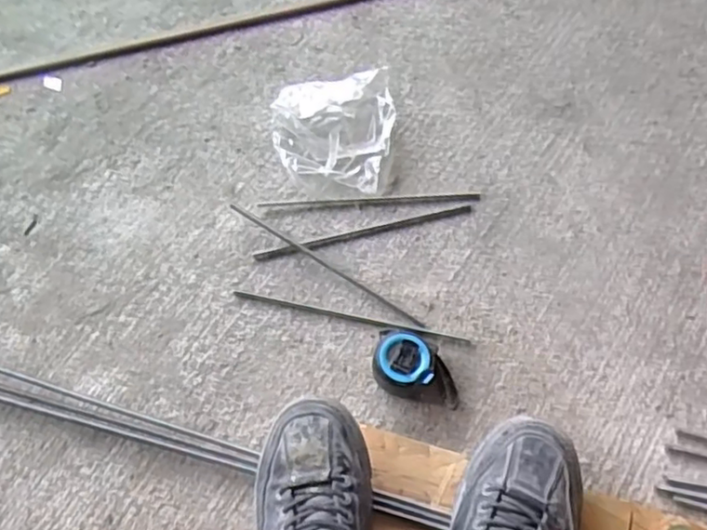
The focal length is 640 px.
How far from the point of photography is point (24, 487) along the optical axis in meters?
0.603

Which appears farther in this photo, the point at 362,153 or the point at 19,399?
the point at 362,153

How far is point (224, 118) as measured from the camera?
0.807 m

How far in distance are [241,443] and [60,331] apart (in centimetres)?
23.6

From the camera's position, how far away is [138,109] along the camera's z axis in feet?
2.675

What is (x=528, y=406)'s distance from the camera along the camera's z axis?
0.650m

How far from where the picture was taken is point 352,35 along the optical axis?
89.0 centimetres

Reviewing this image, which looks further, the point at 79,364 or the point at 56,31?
the point at 56,31

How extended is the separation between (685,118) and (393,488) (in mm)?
596

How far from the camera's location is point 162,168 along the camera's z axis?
771 millimetres

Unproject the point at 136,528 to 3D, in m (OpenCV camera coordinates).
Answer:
(-0.203, 0.246, 0.585)

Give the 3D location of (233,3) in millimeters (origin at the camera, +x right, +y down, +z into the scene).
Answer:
(-174, -379, 912)

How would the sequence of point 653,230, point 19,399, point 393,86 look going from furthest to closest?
point 393,86
point 653,230
point 19,399

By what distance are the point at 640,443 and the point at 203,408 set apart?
0.434m

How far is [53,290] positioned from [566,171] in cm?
61.6

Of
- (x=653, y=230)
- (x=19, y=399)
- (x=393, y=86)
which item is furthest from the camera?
(x=393, y=86)

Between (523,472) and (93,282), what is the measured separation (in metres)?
0.487

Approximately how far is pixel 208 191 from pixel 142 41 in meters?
0.271

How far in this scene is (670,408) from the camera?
0.651 metres

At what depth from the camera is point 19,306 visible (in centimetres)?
68.5

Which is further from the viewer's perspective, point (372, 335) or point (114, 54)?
point (114, 54)

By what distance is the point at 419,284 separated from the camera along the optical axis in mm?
708

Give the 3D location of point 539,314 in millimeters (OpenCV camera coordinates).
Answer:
(200, 54, 696)
